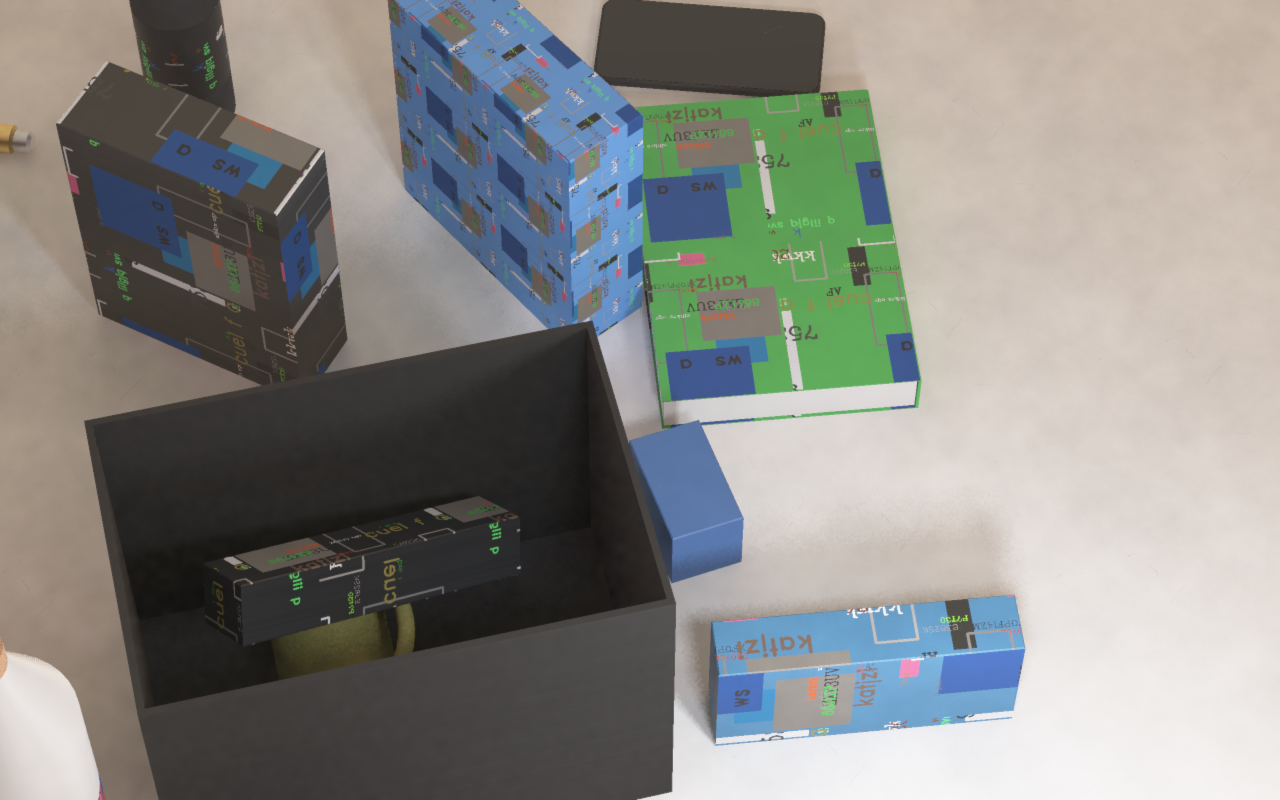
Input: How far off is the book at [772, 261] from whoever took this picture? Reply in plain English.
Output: 2.19 metres from the camera.
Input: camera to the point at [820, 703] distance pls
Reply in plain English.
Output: Looks like 1.98 metres.
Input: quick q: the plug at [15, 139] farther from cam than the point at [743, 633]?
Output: Yep.
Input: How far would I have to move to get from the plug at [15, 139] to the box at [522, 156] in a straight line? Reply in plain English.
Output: Just about 0.41 metres.
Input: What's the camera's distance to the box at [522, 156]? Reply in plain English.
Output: It's about 2.07 metres away.
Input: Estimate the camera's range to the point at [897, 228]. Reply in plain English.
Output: Roughly 2.24 metres.
